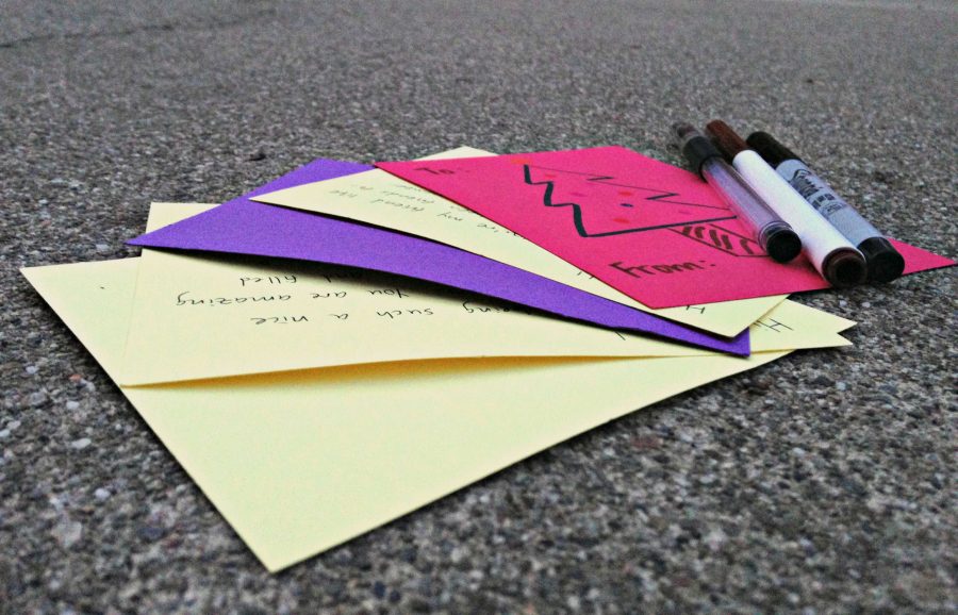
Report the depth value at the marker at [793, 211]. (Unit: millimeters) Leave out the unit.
311
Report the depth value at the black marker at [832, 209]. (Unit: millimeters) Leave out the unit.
316
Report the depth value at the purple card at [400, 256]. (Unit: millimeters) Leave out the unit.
287
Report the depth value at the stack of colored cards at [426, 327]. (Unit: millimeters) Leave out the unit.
261
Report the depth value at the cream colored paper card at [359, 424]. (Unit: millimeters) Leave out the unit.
234
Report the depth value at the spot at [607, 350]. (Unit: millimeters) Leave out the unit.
257
